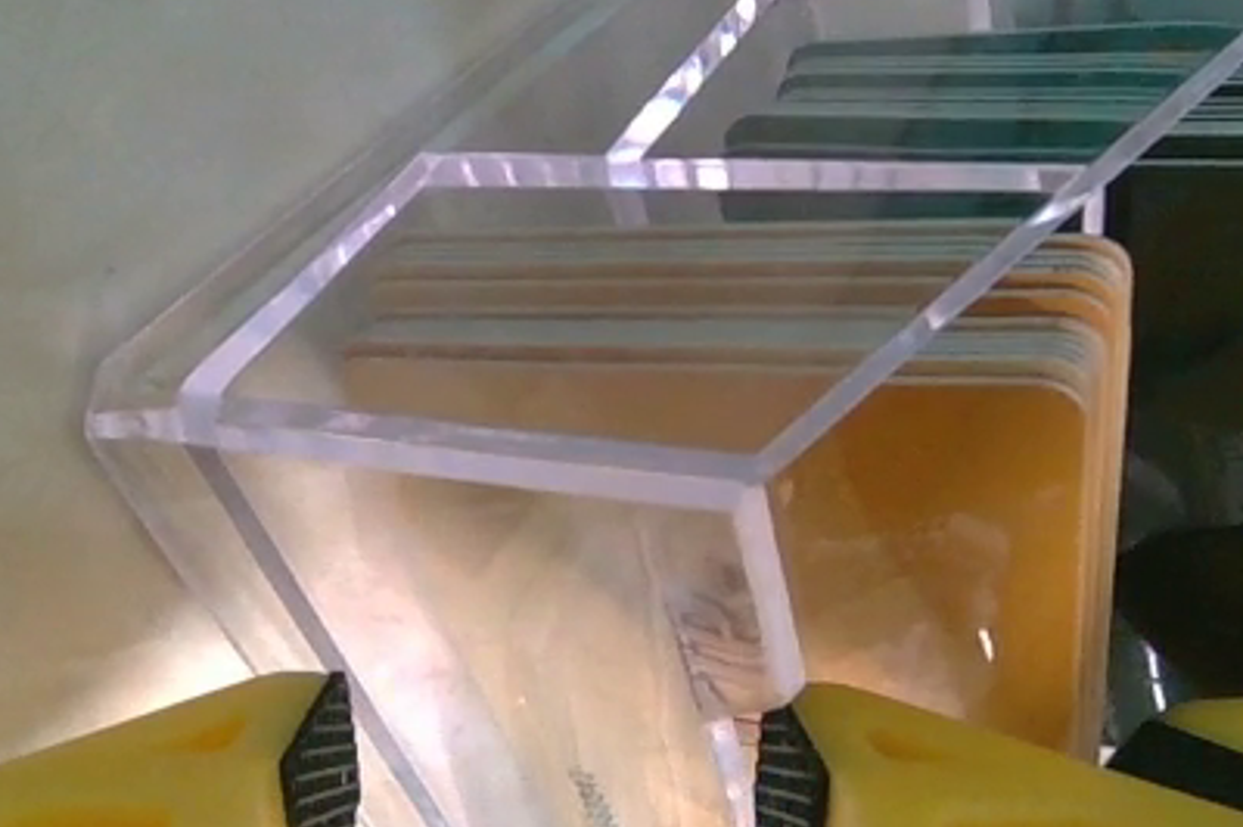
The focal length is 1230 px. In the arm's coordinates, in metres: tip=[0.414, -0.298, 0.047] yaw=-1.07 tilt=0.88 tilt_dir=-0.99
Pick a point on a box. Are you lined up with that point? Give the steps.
Box: pixel (601, 433)
Spot straight below the gripper: (480, 688)
Gap right in the picture ≈ -0.001 m
Gap up in the picture ≈ 0.029 m
Picture right, in the arm's axes = (cos(yaw), sin(yaw)) = (cos(-1.07), sin(-1.07)) = (0.480, -0.877)
Picture up, in the arm's axes = (-sin(yaw), cos(yaw)) = (0.877, 0.480)
Move = gap right × picture right + gap up × picture up = -0.001 × (0.480, -0.877) + 0.029 × (0.877, 0.480) = (0.025, 0.015) m
Target = tip + move = (0.414, -0.298) + (0.025, 0.015) = (0.439, -0.283) m
Distance to move = √(0.025² + 0.015²) = 0.029 m
Lined up (within 0.02 m)? 0.029 ≥ 0.02, so no
